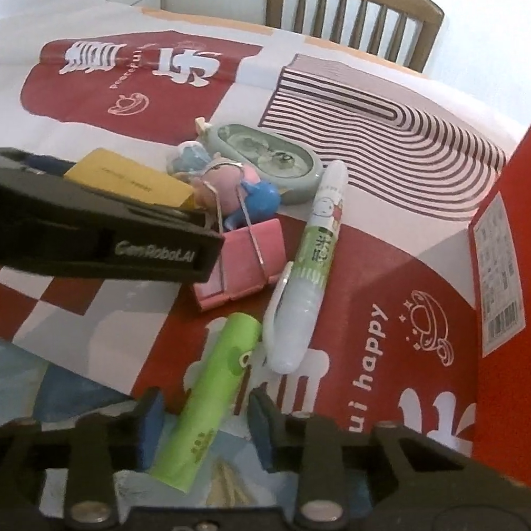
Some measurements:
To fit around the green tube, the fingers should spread 1.8 cm.
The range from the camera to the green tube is 14.4 cm.
